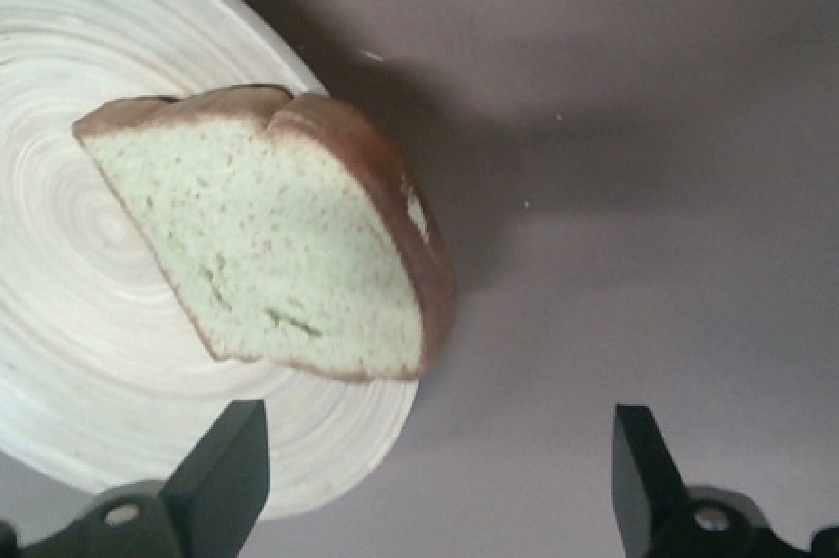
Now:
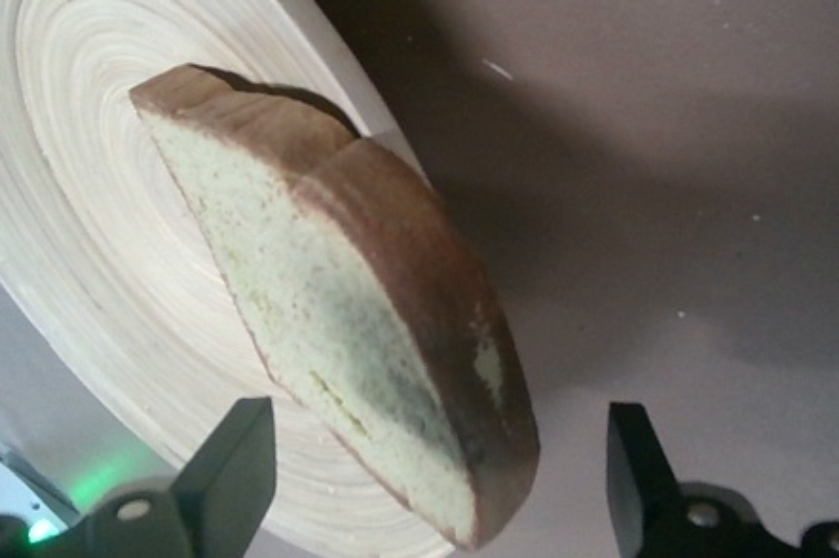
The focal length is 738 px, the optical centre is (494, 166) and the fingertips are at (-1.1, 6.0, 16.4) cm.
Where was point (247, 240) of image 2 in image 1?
[206, 207]
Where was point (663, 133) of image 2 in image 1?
[492, 75]
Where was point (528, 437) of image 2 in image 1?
[447, 269]
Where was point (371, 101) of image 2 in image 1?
[302, 70]
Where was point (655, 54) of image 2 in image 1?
[477, 22]
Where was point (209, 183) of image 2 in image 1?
[166, 172]
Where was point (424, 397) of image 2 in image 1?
[378, 248]
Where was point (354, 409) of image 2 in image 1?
[311, 313]
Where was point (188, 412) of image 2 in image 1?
[121, 442]
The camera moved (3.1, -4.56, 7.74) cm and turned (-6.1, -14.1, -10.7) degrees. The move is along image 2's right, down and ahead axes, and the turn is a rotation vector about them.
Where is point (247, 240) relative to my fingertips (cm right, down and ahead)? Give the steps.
In image 1: (206, 207)
Lens distortion: small
Corrected for the turn = (206, 207) rotated by (6.1, 14.1, 10.7) degrees = (404, 94)
Disparity in x = 404 − 247 = 157 px
Pixels from centre = 404 − 494 = -90 px
Depth = (focal length × move right − pixels from centre × move ahead) / disparity = (738 × 3.1 − (-90) × 7.74) / 157 = (2287.8 − (-696.6)) / 157 = 2984.4 / 157 = 19.0 cm
Right of the camera = (x − centre x) × depth / focal length = (247 − 494) × 19.0 / 738 = -6.4 cm
Down from the camera = (y − centre y) × depth / focal length = (240 − 166) × 19.0 / 738 = 1.9 cm
From the fingertips = (right, down, depth) − fingertips = (-6.4, 1.9, 19.0) − (-1.1, 6.0, 16.4) = (-5.3, -4.1, 2.6) cm
Would the fingertips close on that exact spot? no
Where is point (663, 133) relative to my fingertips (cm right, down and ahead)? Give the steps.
In image 1: (492, 75)
Lens distortion: small
Corrected for the turn = (492, 75) rotated by (6.1, 14.1, 10.7) degrees = (704, 8)
Disparity in y = 8 − 133 = -125 px
Pixels from centre = 8 − 166 = -158 px
Depth = (focal length × move down − pixels from centre × move ahead) / disparity = (738 × (-4.56) − (-158) × 7.74) / (-125) = (-3365.28 − (-1222.92)) / (-125) = -2142.36 / (-125) = 17.1 cm
Right of the camera = (x − centre x) × depth / focal length = (663 − 494) × 17.1 / 738 = 3.9 cm
Down from the camera = (y − centre y) × depth / focal length = (133 − 166) × 17.1 / 738 = -0.8 cm
From the fingertips = (right, down, depth) − fingertips = (3.9, -0.8, 17.1) − (-1.1, 6.0, 16.4) = (5.0, -6.8, 0.7) cm
Would the fingertips close on that exact spot? no
